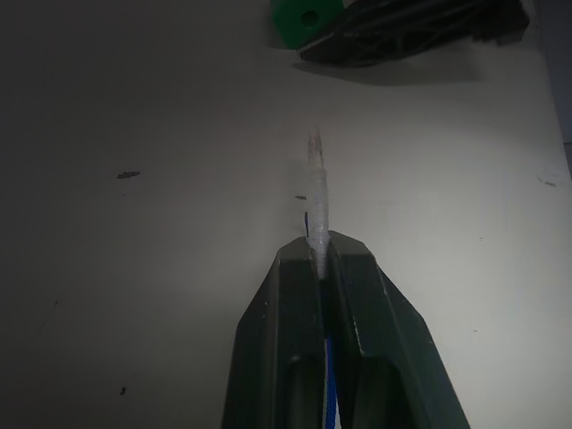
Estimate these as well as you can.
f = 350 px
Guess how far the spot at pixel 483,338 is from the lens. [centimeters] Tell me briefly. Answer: Depth: 10.1 centimeters.
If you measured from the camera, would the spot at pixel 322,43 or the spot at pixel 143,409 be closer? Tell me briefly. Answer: The nearer one is the spot at pixel 143,409.
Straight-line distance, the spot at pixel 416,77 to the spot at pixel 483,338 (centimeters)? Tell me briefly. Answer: Straight line: 10.4 centimeters.
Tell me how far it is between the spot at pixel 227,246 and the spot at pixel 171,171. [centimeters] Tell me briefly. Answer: Best guess: 3.5 centimeters.
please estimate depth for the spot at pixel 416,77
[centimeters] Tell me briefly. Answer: It's roughly 14.7 centimeters from the lens.
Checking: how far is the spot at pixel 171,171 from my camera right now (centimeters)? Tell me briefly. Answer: Roughly 12.2 centimeters.
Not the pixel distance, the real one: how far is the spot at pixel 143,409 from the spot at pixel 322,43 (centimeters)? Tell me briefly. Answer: Somewhere around 13.9 centimeters.
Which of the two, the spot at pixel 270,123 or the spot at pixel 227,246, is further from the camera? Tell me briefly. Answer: The spot at pixel 270,123 sits farther back.
